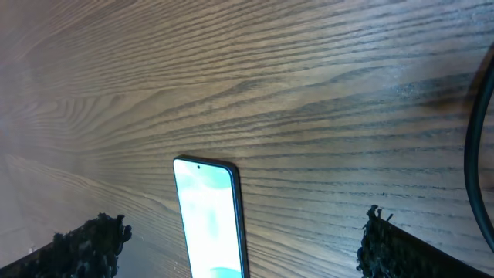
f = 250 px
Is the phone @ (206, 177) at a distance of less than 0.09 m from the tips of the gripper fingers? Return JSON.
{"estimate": false}

